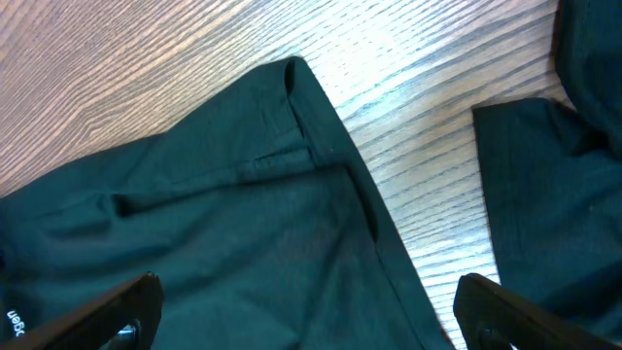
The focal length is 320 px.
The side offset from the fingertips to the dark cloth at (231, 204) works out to 6.4 centimetres to the left.
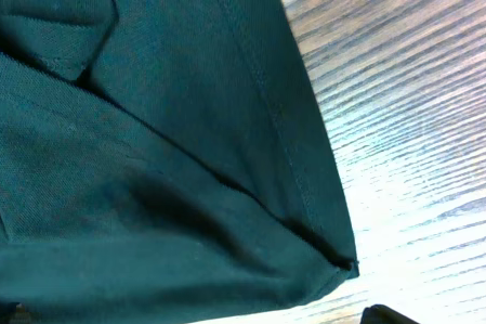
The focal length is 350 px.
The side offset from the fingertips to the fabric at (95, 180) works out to 5.2 centimetres to the left.
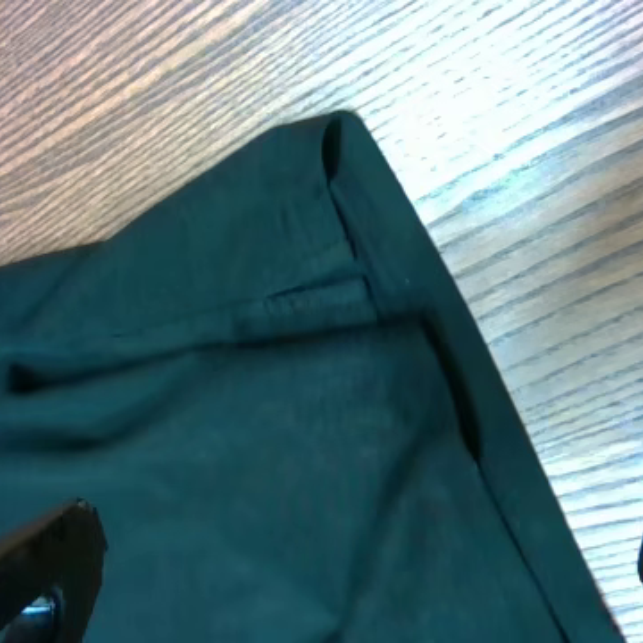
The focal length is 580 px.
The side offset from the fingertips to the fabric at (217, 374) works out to 7.1 centimetres to the left.
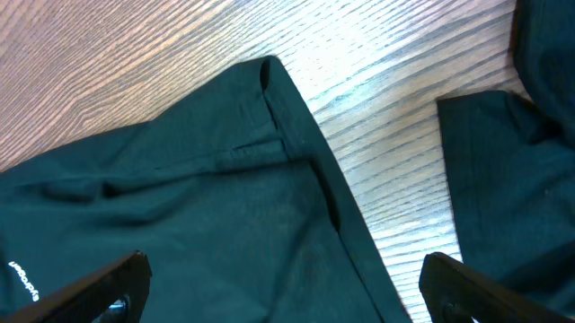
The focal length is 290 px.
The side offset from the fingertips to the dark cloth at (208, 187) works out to 6.9 centimetres to the left.
